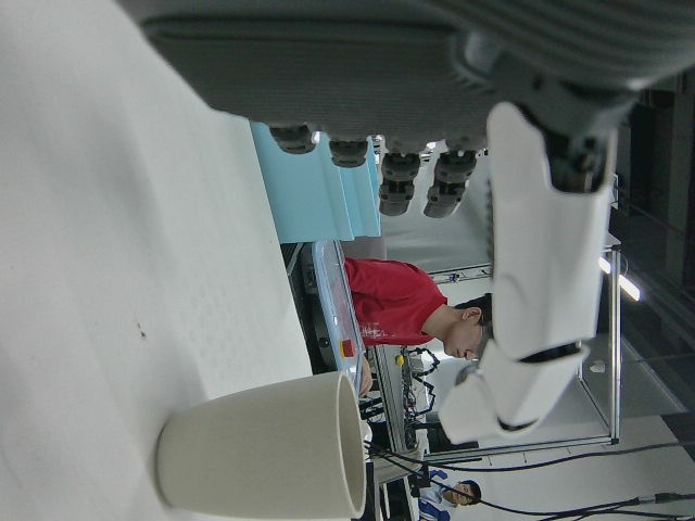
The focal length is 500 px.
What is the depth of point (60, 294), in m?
0.22
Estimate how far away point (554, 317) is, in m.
0.08
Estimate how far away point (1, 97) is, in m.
0.20
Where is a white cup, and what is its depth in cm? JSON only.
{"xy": [274, 450], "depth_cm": 25.5}
